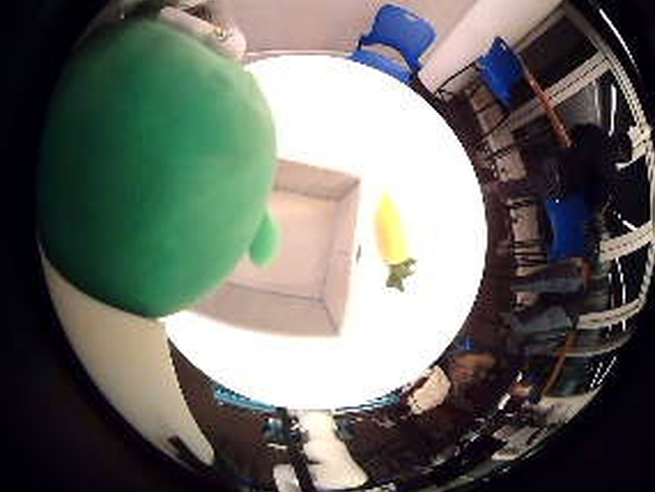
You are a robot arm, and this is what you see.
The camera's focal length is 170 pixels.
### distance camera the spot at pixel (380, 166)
It's roughly 15.7in from the lens.

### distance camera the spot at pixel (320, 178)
It's roughly 10.0in from the lens.

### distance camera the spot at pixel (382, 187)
It's roughly 15.8in from the lens.

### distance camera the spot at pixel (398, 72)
It's roughly 28.4in from the lens.

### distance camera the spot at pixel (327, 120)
It's roughly 14.6in from the lens.

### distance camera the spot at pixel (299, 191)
It's roughly 13.5in from the lens.

